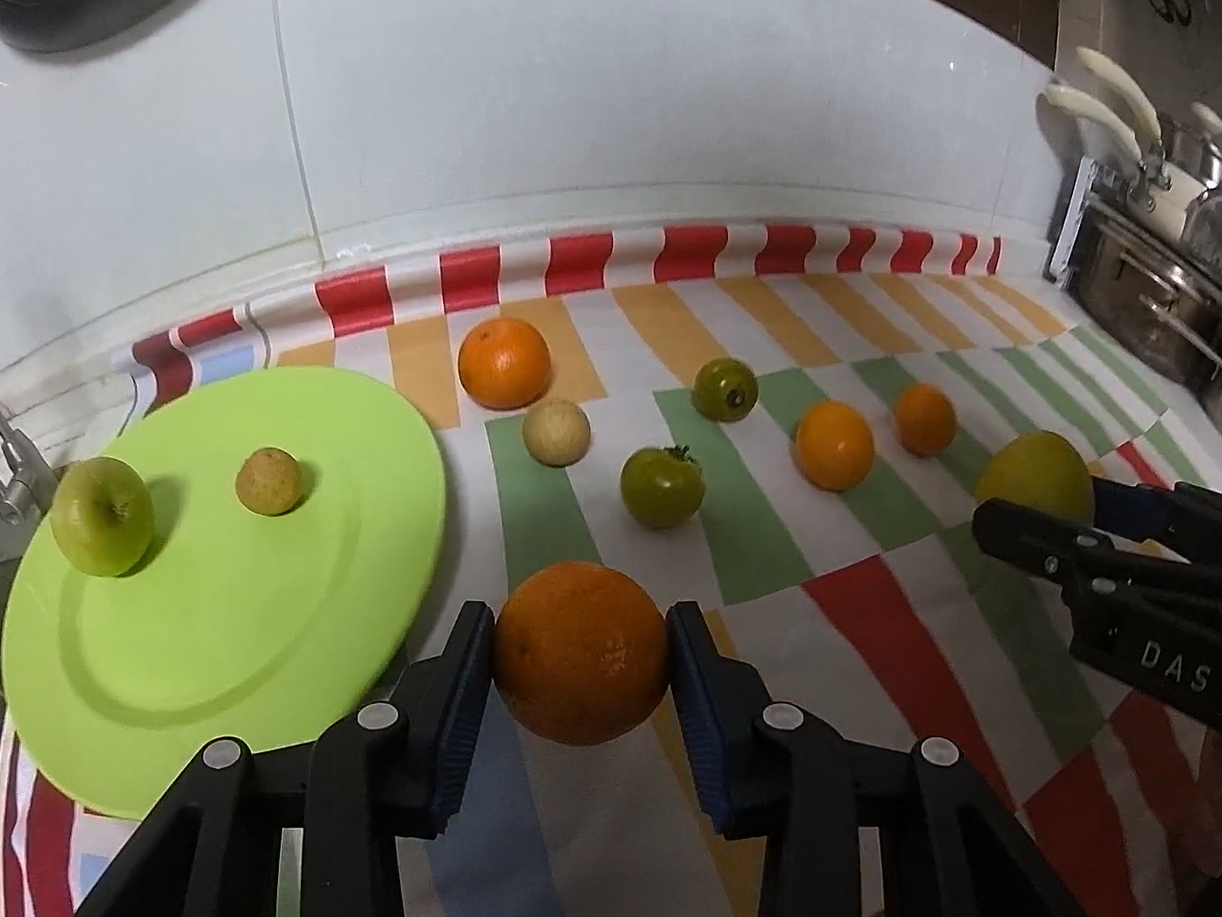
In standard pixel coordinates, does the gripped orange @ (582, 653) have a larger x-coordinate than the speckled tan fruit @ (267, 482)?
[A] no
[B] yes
B
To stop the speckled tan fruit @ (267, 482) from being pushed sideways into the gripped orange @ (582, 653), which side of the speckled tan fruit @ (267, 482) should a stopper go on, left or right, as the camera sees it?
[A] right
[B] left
A
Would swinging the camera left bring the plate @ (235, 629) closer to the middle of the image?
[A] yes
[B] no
A
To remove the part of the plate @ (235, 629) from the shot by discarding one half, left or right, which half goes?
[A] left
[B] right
A
